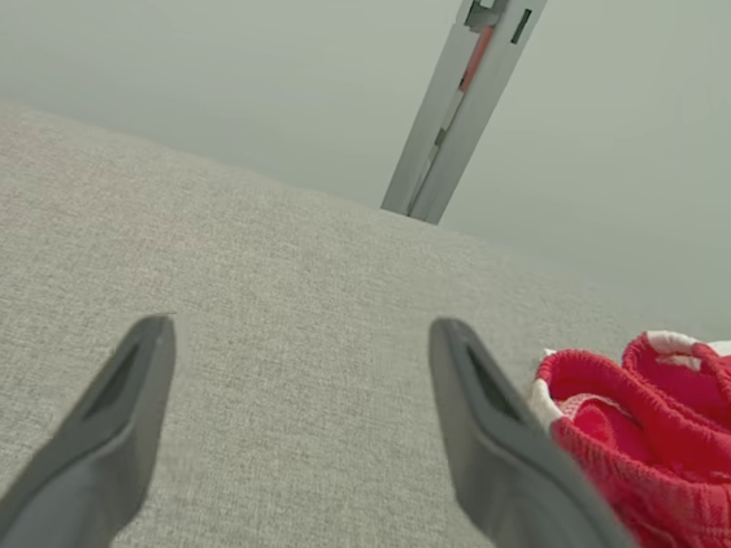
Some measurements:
Operator: How far is the point at [29, 294] from where the picture was taken? (Unit: millimetres) A rough figure will do.
Robot: The z-distance from the camera to the point at [29, 294] is 250 millimeters.
Operator: Which is nearest the camera out of the point at [484, 125] and the point at [94, 246]?
Robot: Of the point at [484, 125] and the point at [94, 246], the camera is closer to the point at [94, 246].
Operator: Are the camera and the point at [327, 62] separated by more than 1000 millimeters? (yes/no)
Robot: no
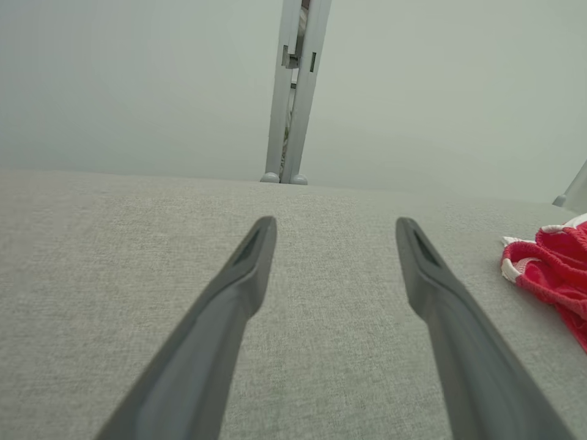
Operator: How far is the point at [280, 345] from where the picture was taken? (Unit: millimetres) A rough figure will do.
Robot: The z-distance from the camera to the point at [280, 345] is 187 millimeters.
Operator: Which is nearest the camera out of the point at [193, 412] and the point at [92, 169]?
Robot: Of the point at [193, 412] and the point at [92, 169], the camera is closer to the point at [193, 412].
Operator: Are the camera and the point at [107, 250] separated by more than 500 millimeters? (yes/no)
Robot: no
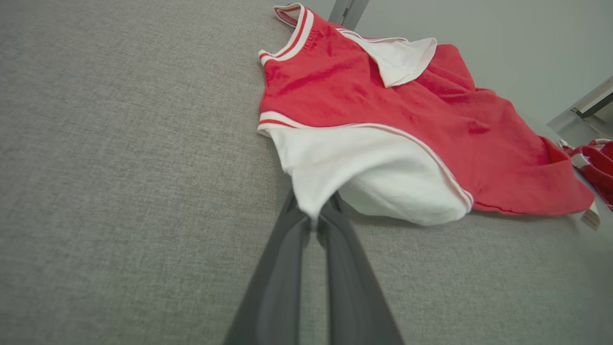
Operator: How far is the point at [126, 255] from where the picture was taken? (Unit: millimetres) A rough figure will do.
Robot: The z-distance from the camera to the point at [126, 255] is 97 millimeters.
Operator: Which is nearest the camera out of the point at [360, 107] and the point at [127, 80]?
Robot: Of the point at [360, 107] and the point at [127, 80], the camera is closer to the point at [127, 80].
Operator: Are the camera and the point at [278, 35] separated by more than 200 millimeters? (yes/no)
Robot: yes
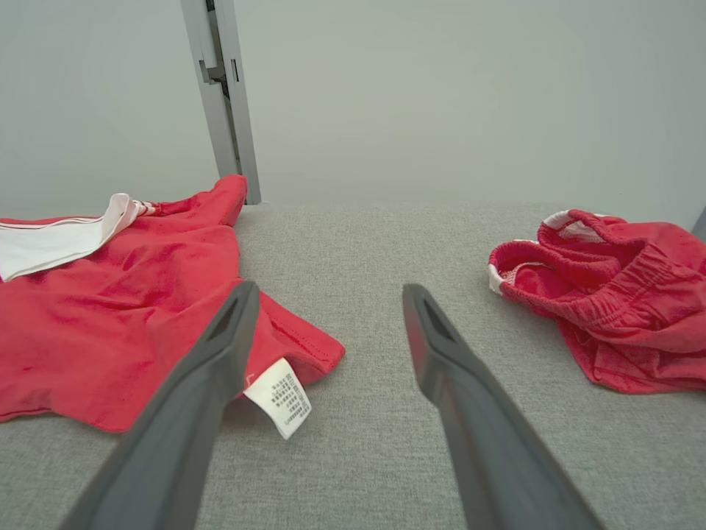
Operator: How far is the point at [371, 244] from where the picture was taken? (Unit: millimetres) A rough figure will do.
Robot: The z-distance from the camera to the point at [371, 244] is 343 millimeters.
Operator: Which is nearest the camera out of the point at [440, 72] and the point at [381, 471]?
Robot: Of the point at [440, 72] and the point at [381, 471], the camera is closer to the point at [381, 471].
Operator: Are the camera and the point at [307, 121] separated by more than 1000 millimeters? (yes/no)
Robot: no
